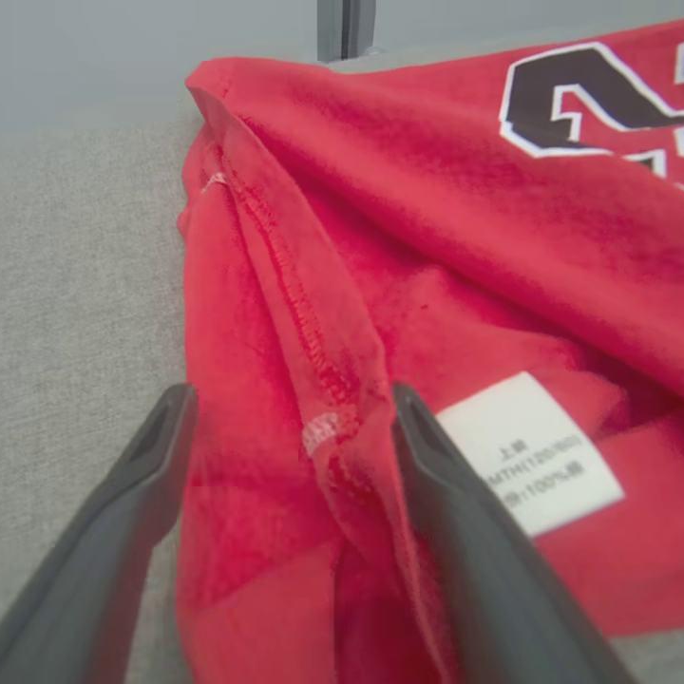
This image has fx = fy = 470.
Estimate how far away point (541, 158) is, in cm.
12.7
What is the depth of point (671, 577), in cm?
8.9
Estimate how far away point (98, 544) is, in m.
0.066
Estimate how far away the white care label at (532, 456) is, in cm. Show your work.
True size ≈ 2.9 cm
Edges: (483, 390), (579, 518)
Size in pixels = √((579 - 483)² + (518 - 390)²) = 160 px
Depth = focal length · true size / size in pixels = 470 · 2.9 / 160 = 8.5 cm
